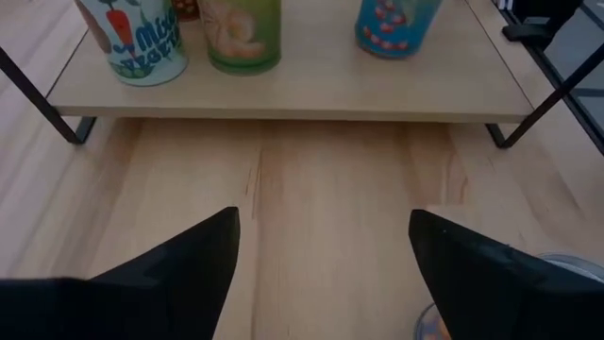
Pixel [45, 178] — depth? Pixel [45, 178] sits about 24.7 cm away.
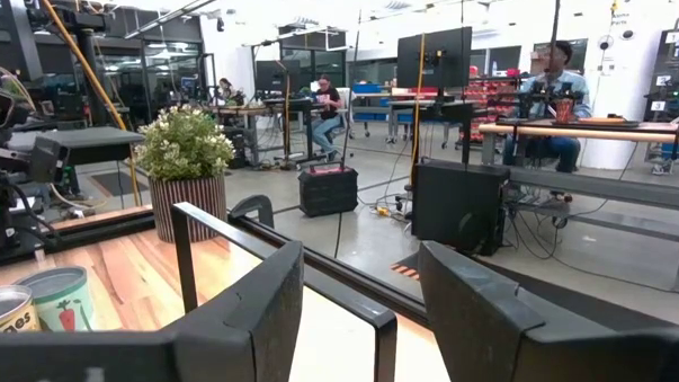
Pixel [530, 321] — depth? Pixel [530, 321] sits about 6.1 cm away.
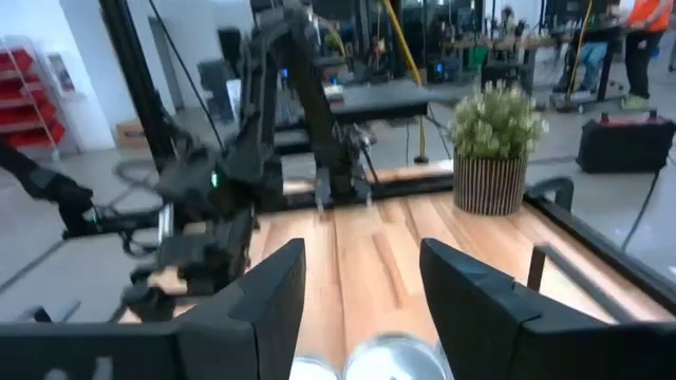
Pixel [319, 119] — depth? Pixel [319, 119] sits about 64.3 cm away.
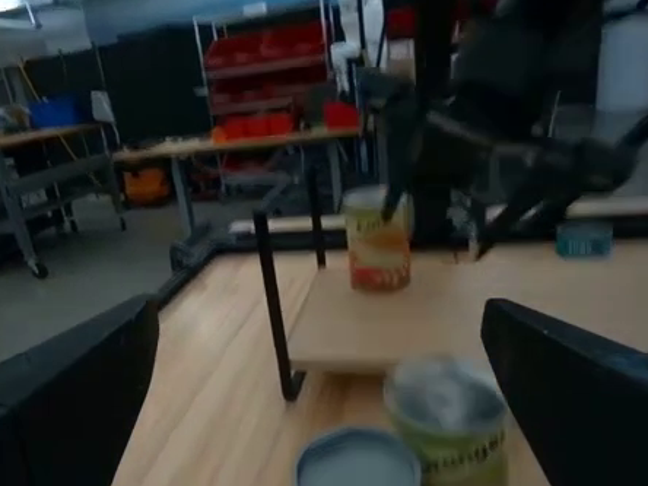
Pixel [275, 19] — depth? Pixel [275, 19] sits about 361.3 cm away.
